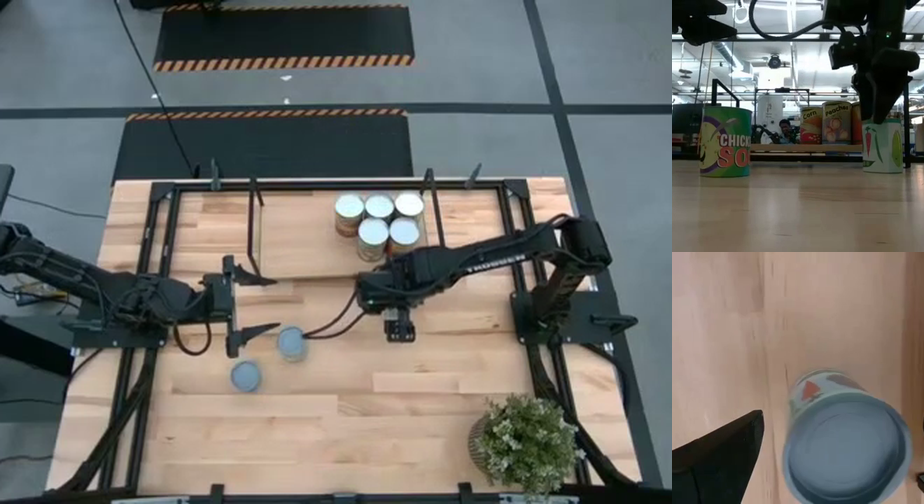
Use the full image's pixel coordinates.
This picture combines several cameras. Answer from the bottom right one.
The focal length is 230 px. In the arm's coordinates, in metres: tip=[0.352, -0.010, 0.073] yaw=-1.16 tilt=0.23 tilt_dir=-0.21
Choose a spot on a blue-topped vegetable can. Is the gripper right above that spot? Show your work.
Blue-topped vegetable can: at (845, 444)
Going straight down, the gripper lands at: (848, 418)
Error right in the image: about -0.002 m
Error up in the image: about -0.012 m
Image right, in the arm's axes = (cos(yaw), sin(yaw)) = (cos(-1.16), sin(-1.16)) = (0.399, -0.917)
Image up, in the arm's axes = (-sin(yaw), cos(yaw)) = (0.917, 0.399)
Move = error right * image right + error up * image up = -0.002 * (0.399, -0.917) + (-0.012) * (0.917, 0.399) = (-0.012, -0.003) m
Goal = tip + move = (0.352, -0.010) + (-0.012, -0.003) = (0.340, -0.013) m
Distance to move = sqrt((-0.012)^2 + (-0.003)^2) = 0.012 m
Lined up (within 0.02 m)? 0.012 < 0.02, so yes
